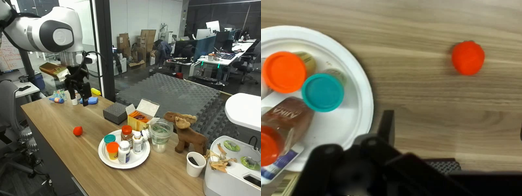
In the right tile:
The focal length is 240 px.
### Grasp planning: width of the teal-lidded cup @ <322, 93>?
2.0 inches

### Let me know the depth of the white plate @ <367, 97>.
That's 13.4 inches.

